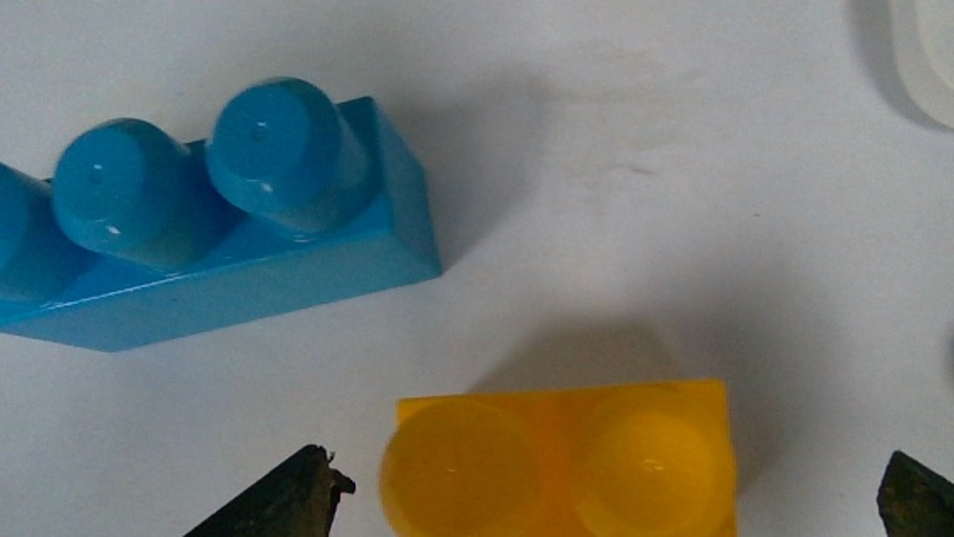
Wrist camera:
**Question:** To have my jaws aim straight at the blue three-stud brick, which way in my camera view: up or down?
**Answer:** It has to go up to point at the blue three-stud brick.

**Question:** What's the distance from my viewpoint to the blue three-stud brick? No need to be exact.
**Answer:** Roughly 5 inches.

**Question:** gripper has to go left to reach the blue three-stud brick?
**Answer:** Yes

